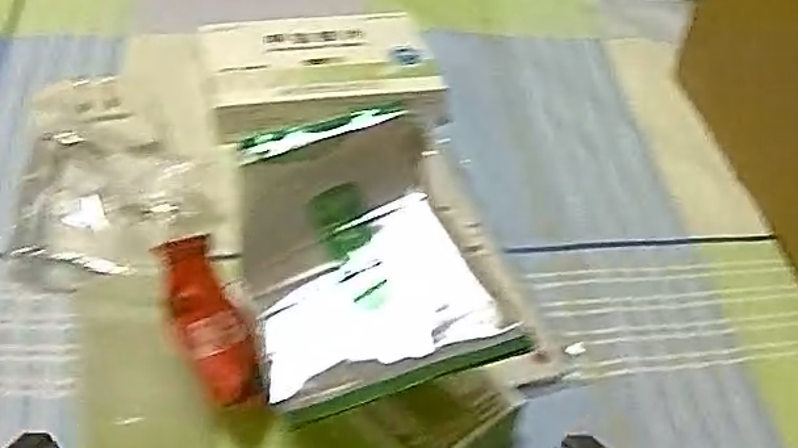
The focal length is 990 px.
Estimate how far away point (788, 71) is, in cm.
44.4
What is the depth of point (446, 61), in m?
0.558
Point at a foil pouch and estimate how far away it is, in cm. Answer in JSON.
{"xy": [371, 256], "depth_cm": 32.3}
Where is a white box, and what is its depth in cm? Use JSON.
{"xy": [318, 59], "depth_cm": 50.8}
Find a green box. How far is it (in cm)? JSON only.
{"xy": [443, 447], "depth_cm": 33.7}
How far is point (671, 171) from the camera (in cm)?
50.4
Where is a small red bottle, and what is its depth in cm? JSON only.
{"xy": [207, 315], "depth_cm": 35.5}
